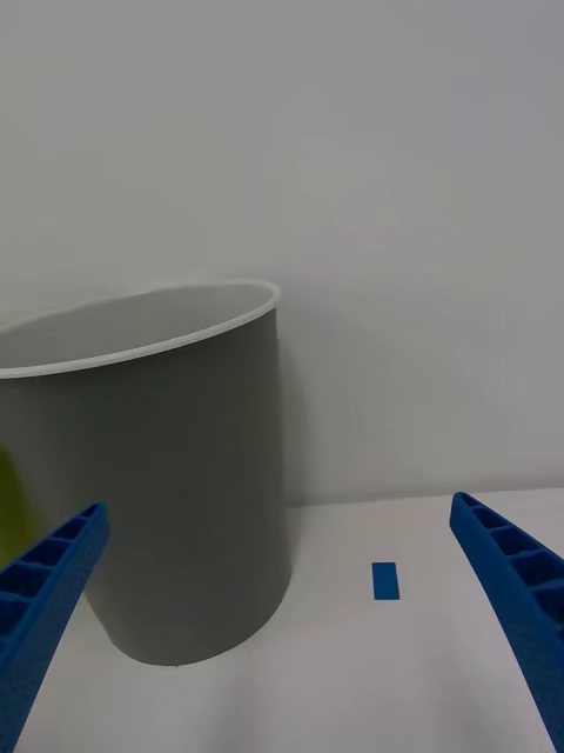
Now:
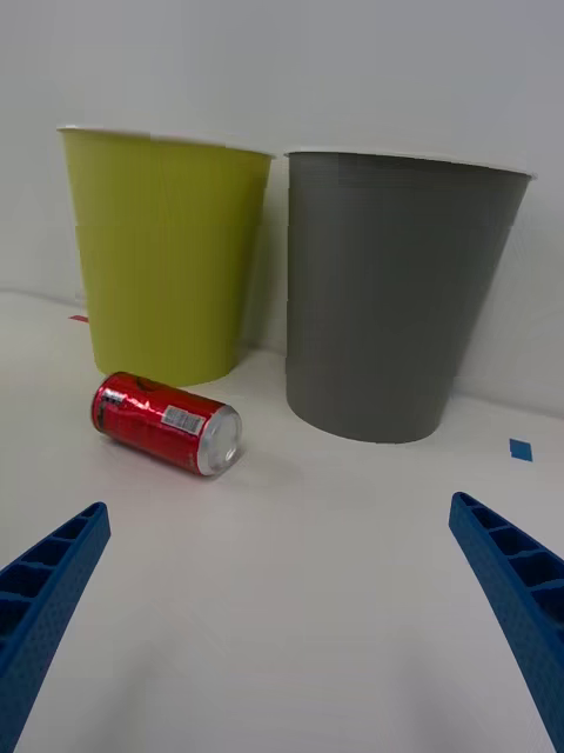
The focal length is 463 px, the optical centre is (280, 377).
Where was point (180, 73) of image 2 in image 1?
out of view
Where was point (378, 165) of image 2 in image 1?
[42, 387]
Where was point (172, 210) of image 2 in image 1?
out of view
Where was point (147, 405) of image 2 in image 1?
out of view
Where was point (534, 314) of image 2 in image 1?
[355, 402]
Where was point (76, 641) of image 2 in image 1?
out of view
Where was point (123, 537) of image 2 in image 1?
out of view
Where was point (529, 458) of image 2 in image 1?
[395, 593]
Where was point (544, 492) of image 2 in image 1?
[416, 658]
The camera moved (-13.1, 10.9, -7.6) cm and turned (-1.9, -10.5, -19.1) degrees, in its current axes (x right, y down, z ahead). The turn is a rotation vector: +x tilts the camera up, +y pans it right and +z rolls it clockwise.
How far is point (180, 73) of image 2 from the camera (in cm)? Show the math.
Match in image 1: out of view, so can't triangulate
Depth ≈ 50.3 cm
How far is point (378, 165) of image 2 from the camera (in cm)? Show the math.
Match in image 1: (42, 387)
Lens distortion: small
With the camera's turn undone = (42, 387) rotated by (1.9, 10.5, 19.1) degrees = (151, 312)
Disparity in x = 151 − 378 = -227 px
Pixels from centre = 151 − 280 = -129 px
Depth = (focal length × move right − pixels from centre × move ahead) / disparity = (463 × (-13.1) − (-129) × (-7.6)) / (-227) = (-6065.3 − 980.4) / (-227) = -7045.7 / (-227) = 31.0 cm
